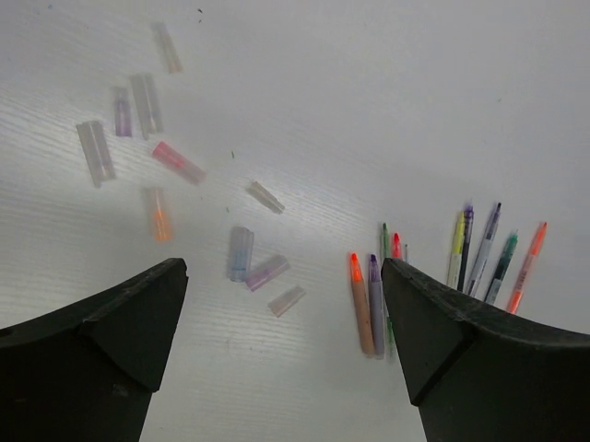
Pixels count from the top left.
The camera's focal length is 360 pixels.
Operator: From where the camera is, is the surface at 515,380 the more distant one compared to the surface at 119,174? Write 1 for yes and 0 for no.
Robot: 0
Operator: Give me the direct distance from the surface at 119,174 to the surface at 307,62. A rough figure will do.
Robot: 0.17 meters
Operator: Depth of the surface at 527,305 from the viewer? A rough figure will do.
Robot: 0.44 meters
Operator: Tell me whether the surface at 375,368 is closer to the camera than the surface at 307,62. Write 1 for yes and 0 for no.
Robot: 0
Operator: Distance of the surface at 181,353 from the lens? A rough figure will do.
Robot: 0.28 meters
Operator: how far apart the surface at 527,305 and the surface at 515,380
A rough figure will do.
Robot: 0.46 meters
